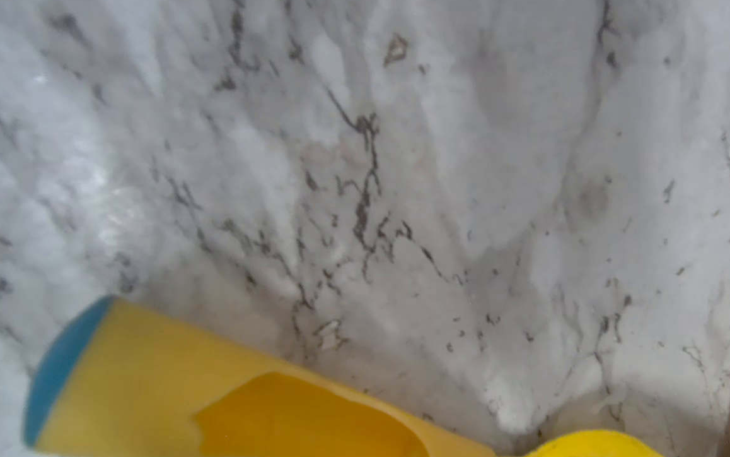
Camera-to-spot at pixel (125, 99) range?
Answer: About 9.9 cm from the camera.
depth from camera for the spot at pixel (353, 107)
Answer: About 10.3 cm from the camera.
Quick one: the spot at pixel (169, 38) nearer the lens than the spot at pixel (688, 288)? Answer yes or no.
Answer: Yes.
